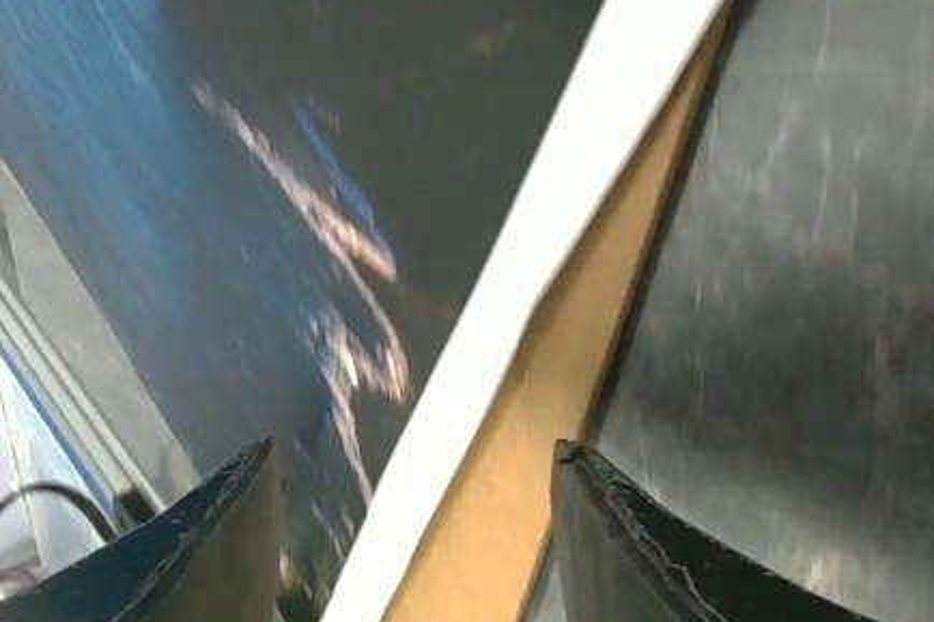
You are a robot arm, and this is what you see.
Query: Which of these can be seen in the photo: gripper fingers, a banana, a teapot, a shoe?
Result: Gripper
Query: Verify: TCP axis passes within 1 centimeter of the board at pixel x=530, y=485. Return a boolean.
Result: False
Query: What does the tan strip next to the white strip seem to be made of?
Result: Wood
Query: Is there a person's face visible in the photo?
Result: No, there isn't.
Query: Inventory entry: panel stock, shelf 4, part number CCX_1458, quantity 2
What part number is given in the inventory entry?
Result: The part number is CCX_1458.
